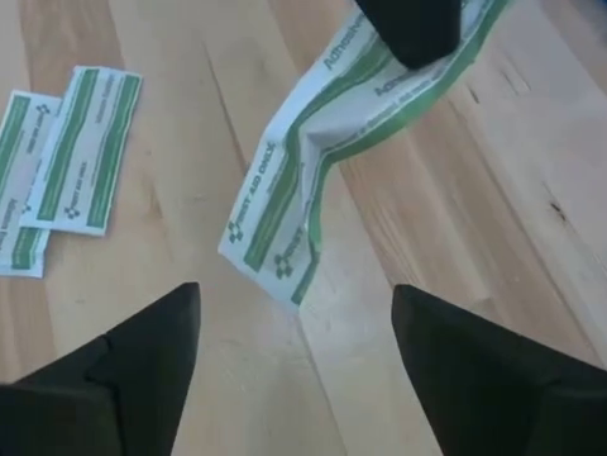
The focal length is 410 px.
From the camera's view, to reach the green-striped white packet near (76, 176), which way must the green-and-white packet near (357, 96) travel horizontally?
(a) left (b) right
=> a
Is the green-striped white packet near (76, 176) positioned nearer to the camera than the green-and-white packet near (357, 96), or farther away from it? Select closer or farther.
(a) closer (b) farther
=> b
